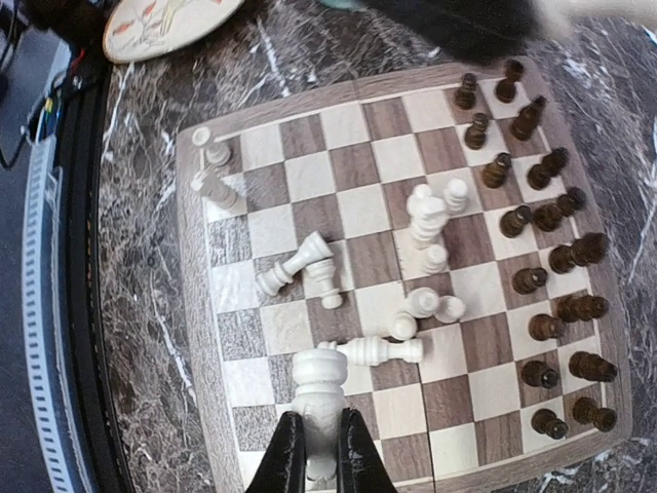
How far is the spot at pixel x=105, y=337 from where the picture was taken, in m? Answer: 0.257 metres
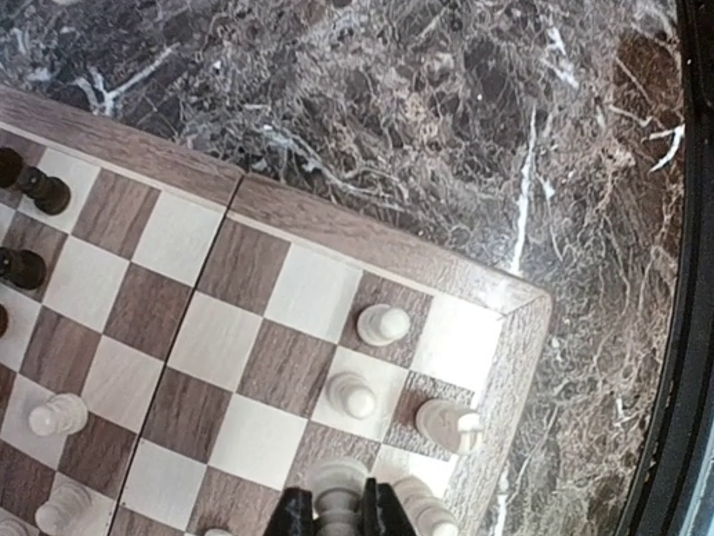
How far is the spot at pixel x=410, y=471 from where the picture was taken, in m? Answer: 0.176 metres
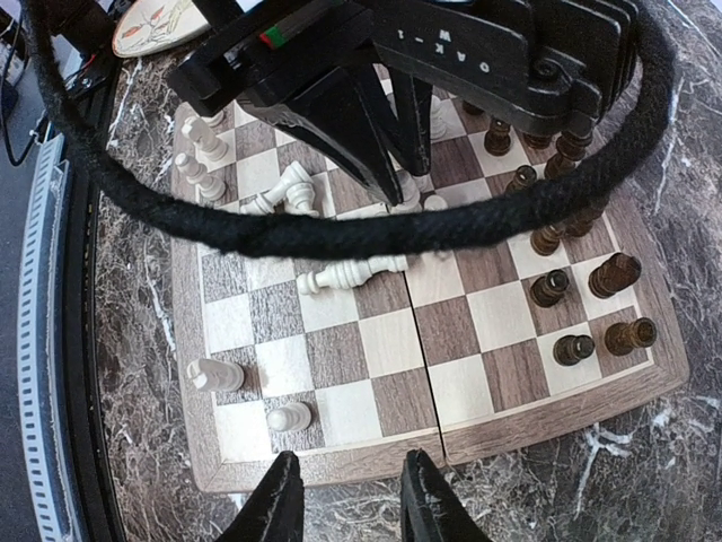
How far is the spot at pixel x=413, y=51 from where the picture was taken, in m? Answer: 0.069 metres
